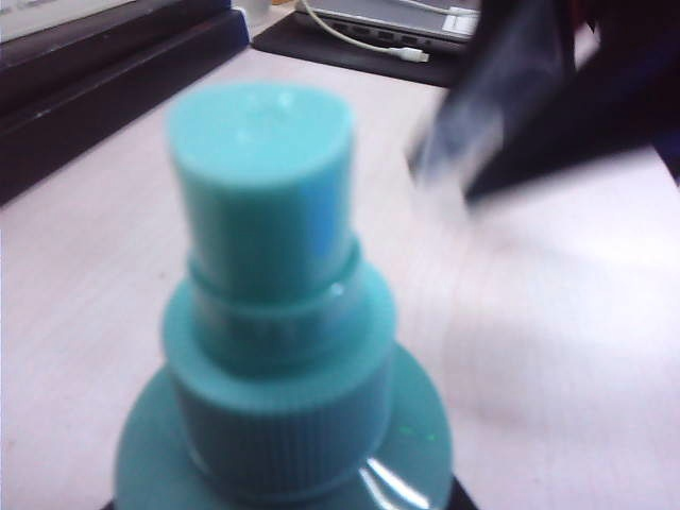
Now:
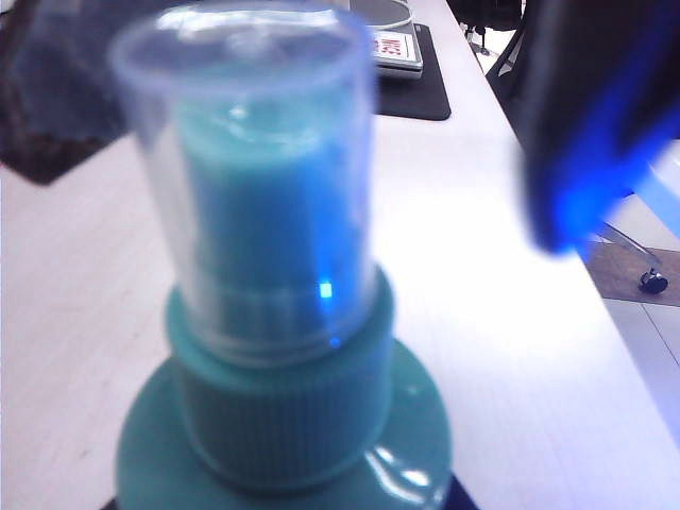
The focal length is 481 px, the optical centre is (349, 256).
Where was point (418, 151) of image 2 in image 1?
hidden
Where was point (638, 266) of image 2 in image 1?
out of view
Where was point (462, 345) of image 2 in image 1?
[599, 323]
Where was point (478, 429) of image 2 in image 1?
[616, 394]
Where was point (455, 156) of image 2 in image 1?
hidden
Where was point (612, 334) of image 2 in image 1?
out of view
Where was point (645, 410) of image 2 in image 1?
out of view
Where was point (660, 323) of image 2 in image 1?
out of view
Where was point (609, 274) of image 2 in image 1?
out of view
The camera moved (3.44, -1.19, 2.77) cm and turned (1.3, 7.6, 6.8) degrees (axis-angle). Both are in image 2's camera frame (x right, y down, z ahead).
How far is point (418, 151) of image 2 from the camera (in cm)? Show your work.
Same point in image 1: hidden, so can't triangulate
Depth by eye ≈ 30.3 cm
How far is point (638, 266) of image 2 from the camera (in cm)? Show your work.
Same point in image 1: out of view, so can't triangulate
Depth by eye ≈ 125.8 cm
